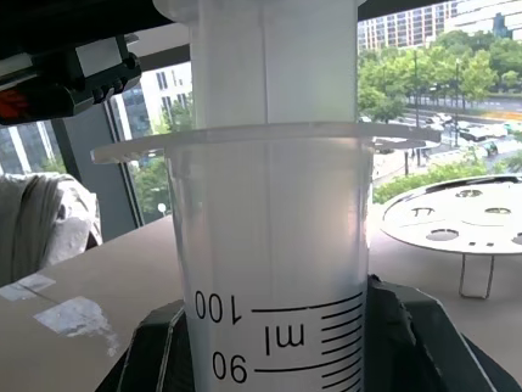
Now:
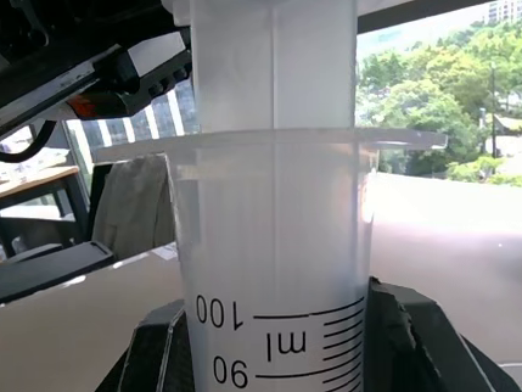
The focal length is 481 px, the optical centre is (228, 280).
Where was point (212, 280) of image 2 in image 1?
moved
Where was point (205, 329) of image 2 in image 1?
moved
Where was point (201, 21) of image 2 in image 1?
moved
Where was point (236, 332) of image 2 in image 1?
moved
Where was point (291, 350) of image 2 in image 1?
moved
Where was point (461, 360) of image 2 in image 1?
on the gripper
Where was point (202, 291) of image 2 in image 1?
moved
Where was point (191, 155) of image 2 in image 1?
moved
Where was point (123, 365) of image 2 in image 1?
on the gripper
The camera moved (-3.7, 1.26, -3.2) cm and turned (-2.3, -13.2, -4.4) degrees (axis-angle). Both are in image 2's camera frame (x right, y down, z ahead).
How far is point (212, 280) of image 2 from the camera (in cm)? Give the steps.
Match in image 1: it moved, so can't triangulate
Depth ≈ 8.0 cm
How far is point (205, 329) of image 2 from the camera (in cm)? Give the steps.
Match in image 1: it moved, so can't triangulate
Depth ≈ 8.2 cm
